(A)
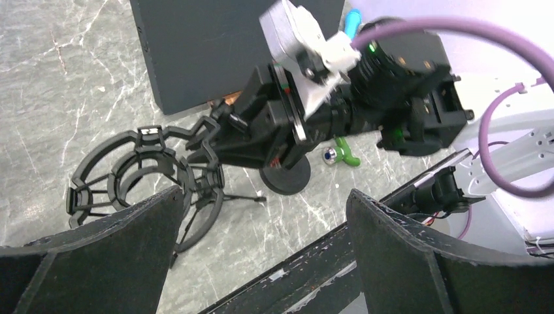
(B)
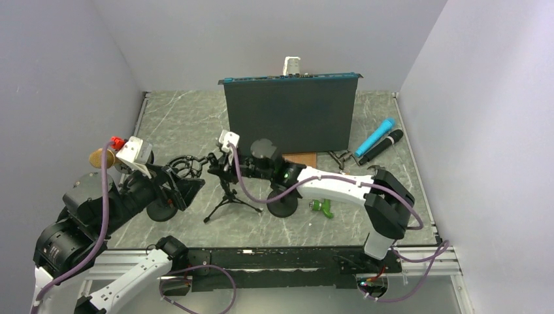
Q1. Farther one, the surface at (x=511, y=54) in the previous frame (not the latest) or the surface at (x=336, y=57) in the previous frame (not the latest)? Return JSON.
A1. {"result": "surface at (x=511, y=54) in the previous frame (not the latest)"}

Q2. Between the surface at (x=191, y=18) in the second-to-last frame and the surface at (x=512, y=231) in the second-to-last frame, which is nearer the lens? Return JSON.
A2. {"result": "surface at (x=191, y=18) in the second-to-last frame"}

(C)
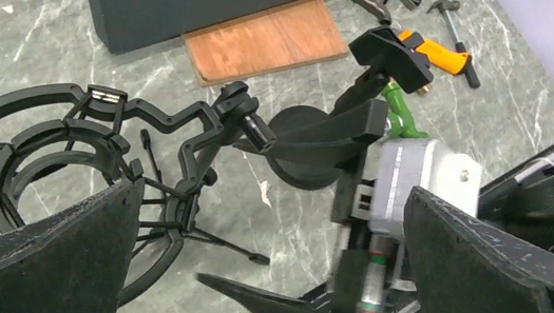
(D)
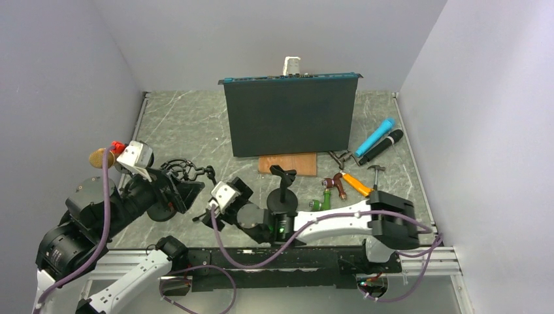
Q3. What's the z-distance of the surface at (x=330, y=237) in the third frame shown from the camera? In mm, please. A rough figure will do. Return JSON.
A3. {"result_mm": 544}

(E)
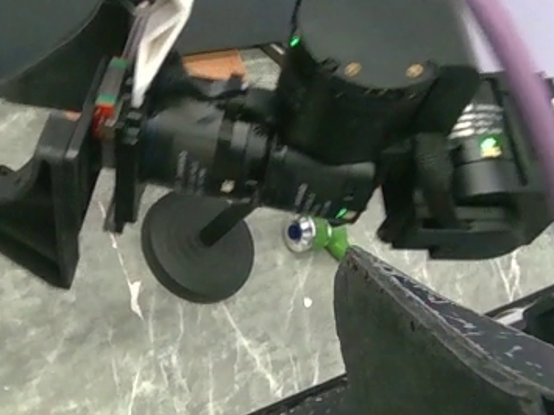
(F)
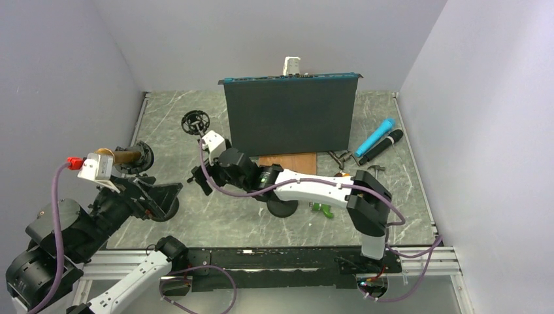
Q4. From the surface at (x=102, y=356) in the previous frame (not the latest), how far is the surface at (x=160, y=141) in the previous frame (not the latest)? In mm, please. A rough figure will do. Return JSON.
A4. {"result_mm": 290}

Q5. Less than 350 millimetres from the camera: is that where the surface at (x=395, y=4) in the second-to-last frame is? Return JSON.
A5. {"result": true}

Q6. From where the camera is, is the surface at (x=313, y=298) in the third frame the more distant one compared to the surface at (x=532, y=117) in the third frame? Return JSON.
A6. {"result": false}

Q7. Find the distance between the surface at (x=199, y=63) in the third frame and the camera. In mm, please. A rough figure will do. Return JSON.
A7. {"result_mm": 557}

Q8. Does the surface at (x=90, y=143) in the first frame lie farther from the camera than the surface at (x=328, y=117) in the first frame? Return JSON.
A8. {"result": true}

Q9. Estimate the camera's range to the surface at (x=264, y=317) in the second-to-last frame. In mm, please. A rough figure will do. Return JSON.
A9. {"result_mm": 631}

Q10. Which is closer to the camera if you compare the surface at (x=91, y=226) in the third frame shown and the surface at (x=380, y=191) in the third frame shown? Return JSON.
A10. {"result": "surface at (x=91, y=226) in the third frame shown"}

